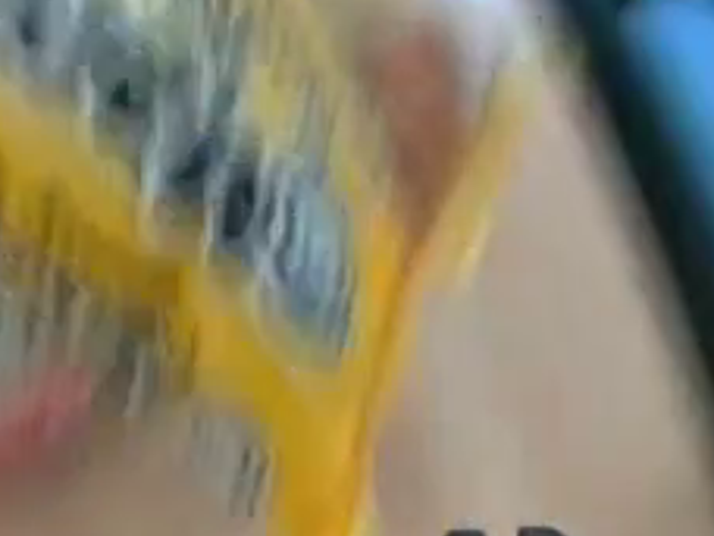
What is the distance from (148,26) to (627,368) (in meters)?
0.151

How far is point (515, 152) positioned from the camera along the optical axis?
0.291 metres

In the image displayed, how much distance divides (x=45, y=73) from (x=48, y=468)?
102mm

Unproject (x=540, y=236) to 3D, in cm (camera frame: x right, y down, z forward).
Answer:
(4.9, -0.8, 27.2)

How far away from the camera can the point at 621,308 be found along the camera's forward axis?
10.27 inches

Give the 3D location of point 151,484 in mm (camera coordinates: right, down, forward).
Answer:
(-43, 46, 213)

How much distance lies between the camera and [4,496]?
0.208 meters

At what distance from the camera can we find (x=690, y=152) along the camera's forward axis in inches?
11.56

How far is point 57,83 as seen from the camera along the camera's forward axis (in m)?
0.141

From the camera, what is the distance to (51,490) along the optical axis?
0.210 metres

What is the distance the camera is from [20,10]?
0.457 ft

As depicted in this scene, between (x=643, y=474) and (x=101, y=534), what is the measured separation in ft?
0.398

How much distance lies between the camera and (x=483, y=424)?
0.763ft

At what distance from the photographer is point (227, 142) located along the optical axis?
15.1 centimetres

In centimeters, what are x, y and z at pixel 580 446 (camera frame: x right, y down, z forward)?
(5.2, 4.2, 23.2)
